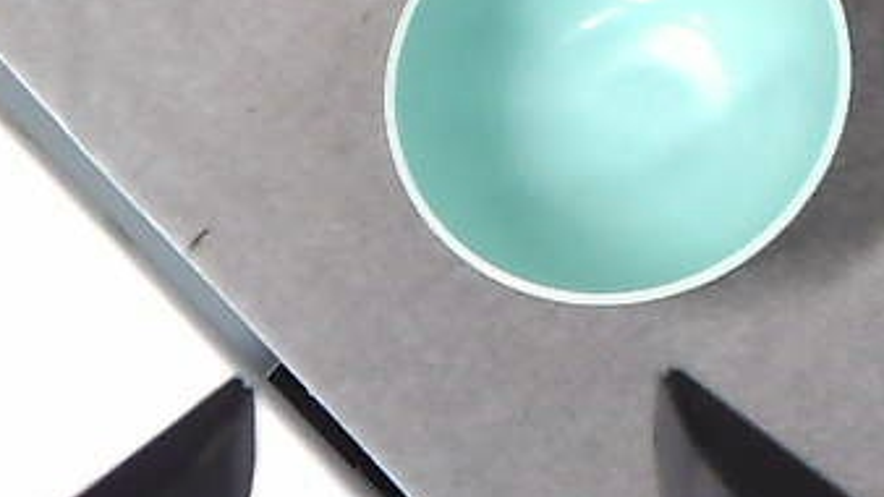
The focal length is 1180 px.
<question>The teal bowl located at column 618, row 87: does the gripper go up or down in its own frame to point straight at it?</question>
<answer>To aim directly at the teal bowl located at column 618, row 87, the end effector must shift, in its own frame, down.</answer>
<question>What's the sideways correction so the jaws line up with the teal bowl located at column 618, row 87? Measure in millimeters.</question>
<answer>The lateral shift required before the jaws line up with the teal bowl located at column 618, row 87 is 50mm to the right.</answer>
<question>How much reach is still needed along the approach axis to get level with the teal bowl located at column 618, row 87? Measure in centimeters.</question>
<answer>Along the gripper's pointing direction, the teal bowl located at column 618, row 87 lies ahead of the fingertips by 22.7cm.</answer>
